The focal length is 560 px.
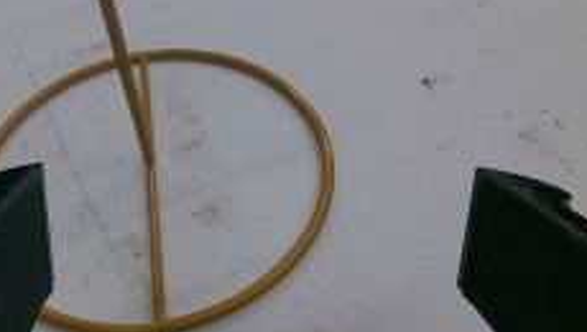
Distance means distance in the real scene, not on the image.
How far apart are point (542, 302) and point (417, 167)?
0.162 m

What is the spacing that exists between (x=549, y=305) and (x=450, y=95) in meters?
0.203

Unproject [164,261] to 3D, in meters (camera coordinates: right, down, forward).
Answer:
(-0.051, 0.038, 0.212)

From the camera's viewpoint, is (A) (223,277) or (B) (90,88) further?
(B) (90,88)

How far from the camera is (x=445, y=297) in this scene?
0.208m

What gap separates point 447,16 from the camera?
0.321 m

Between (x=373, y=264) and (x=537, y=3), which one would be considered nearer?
(x=373, y=264)

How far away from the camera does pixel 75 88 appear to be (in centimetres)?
27.9

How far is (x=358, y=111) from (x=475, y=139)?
5.2 centimetres

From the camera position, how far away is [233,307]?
19.9cm

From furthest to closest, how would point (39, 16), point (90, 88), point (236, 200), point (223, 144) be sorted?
point (39, 16) > point (90, 88) > point (223, 144) > point (236, 200)

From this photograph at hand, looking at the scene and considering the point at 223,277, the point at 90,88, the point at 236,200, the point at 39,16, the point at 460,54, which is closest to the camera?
the point at 223,277

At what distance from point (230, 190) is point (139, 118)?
50 millimetres

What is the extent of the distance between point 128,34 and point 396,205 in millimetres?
180

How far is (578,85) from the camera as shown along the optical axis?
0.933 feet

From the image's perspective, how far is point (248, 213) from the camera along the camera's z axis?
0.752 feet

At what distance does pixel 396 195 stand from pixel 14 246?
7.05 inches

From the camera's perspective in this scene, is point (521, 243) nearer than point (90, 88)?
Yes

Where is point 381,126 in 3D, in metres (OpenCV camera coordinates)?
(0.039, -0.018, 0.265)

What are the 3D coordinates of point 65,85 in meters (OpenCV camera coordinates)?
(-0.120, -0.043, 0.278)

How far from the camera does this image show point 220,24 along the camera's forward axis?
1.037 ft

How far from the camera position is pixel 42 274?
90 mm

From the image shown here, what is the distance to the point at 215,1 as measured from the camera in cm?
33.2
